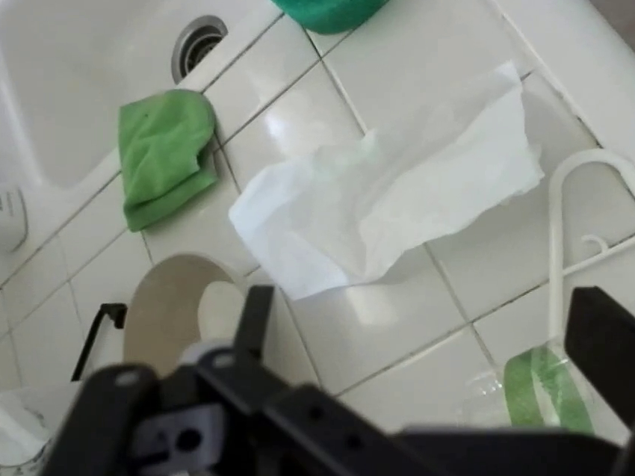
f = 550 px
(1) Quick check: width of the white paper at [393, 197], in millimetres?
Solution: I'd estimate 79 millimetres.
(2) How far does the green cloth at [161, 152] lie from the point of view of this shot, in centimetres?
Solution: 45.9 centimetres from the camera.
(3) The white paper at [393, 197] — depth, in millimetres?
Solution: Somewhere near 350 millimetres.
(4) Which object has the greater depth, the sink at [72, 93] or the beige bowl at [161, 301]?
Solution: The sink, I'd say.
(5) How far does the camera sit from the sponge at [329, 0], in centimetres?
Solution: The camera is 37.4 centimetres from the sponge at [329, 0].
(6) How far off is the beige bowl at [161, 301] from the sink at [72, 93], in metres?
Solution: My estimate is 0.488 metres.
